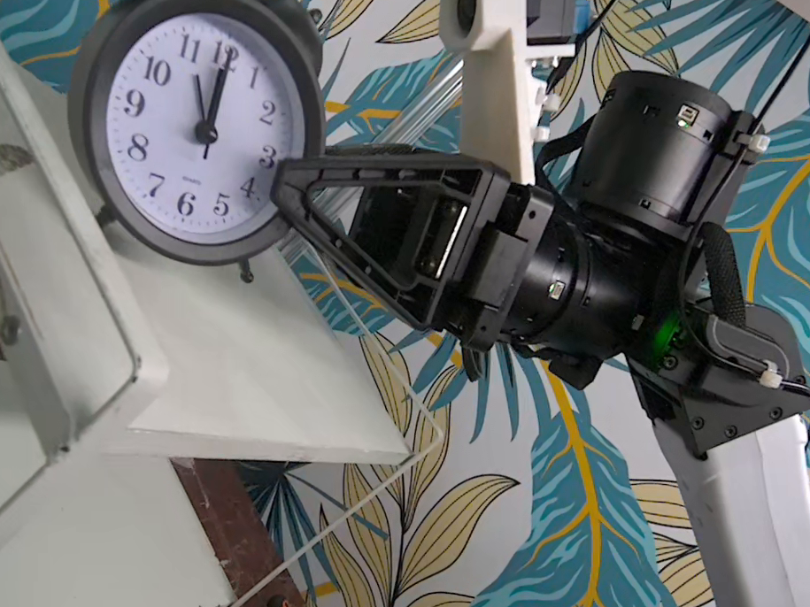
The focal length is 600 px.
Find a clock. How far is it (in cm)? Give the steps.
Position in the image: (198, 104)
Edges: (73, 79), (316, 79)
Size in the image = 316 - 73 = 243 px
Physical size ≈ 8.2 cm
Depth = focal length * physical size / size in the image = 600 * 8.2 / 243 = 20.2 cm
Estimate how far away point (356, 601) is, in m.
0.87
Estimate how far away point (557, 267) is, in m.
0.27
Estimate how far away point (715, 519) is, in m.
0.32
